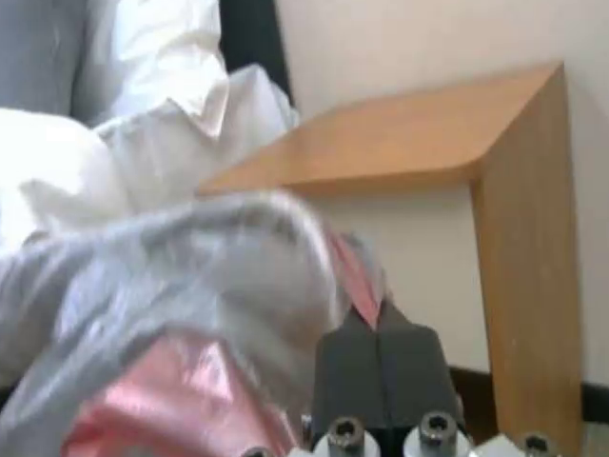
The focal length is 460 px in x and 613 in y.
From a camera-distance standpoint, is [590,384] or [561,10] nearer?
[561,10]

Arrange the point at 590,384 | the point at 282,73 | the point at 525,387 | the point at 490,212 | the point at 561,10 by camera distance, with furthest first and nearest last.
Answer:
1. the point at 282,73
2. the point at 590,384
3. the point at 561,10
4. the point at 525,387
5. the point at 490,212

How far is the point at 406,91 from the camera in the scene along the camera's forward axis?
0.78 meters

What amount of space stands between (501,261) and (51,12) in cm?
66.5

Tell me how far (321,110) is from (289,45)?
0.362 ft

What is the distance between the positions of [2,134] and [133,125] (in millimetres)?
198

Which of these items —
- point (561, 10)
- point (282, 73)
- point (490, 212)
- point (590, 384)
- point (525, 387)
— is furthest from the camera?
point (282, 73)

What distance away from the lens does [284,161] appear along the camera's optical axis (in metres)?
0.61

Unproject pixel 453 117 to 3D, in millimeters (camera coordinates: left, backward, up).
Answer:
(-172, -531, 96)

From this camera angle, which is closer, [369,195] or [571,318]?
[369,195]

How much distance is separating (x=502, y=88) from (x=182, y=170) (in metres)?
0.46

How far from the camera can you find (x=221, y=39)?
2.885ft

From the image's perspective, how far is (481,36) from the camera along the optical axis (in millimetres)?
682

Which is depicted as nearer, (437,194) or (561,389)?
(437,194)

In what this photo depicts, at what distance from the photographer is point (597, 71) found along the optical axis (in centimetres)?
60.0

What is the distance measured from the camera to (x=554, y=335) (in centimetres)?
59.3

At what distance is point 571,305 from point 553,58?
27.0cm

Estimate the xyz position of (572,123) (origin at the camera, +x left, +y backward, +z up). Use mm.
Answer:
(-379, -635, 112)

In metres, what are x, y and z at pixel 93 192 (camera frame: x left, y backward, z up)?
(0.216, -0.493, 0.027)

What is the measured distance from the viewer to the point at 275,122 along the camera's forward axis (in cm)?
86.6

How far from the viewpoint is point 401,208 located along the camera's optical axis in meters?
0.45

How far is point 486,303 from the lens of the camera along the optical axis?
1.405ft

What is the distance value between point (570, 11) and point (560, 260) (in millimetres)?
248
